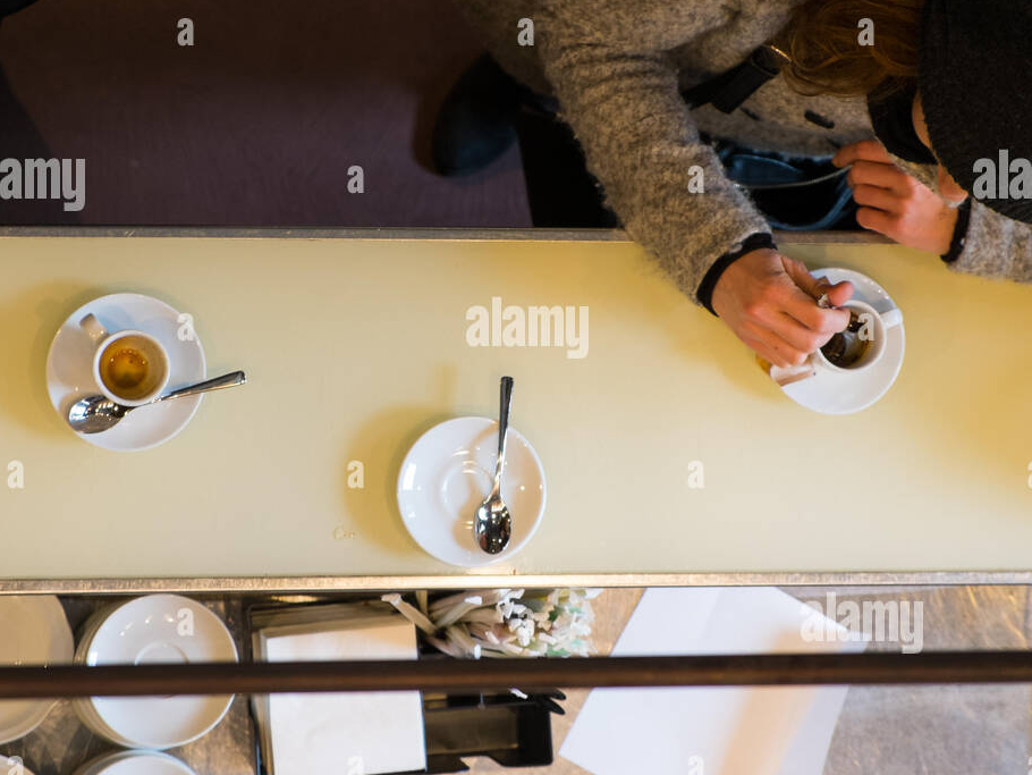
(1) Tell me the width of the stacked saucer at pixel (153, 646) in the real world.
Solution: 0.14 m
(2) What gripper opening do I need for the empty saucer with spoon at pixel (472, 488)?
Solution: 0.11 m
(3) What distance is the stacked saucer at pixel (153, 646) from the camera at?
Solution: 1.24 m
(4) depth of the white paper at pixel (710, 716)
Solution: 1.41 m
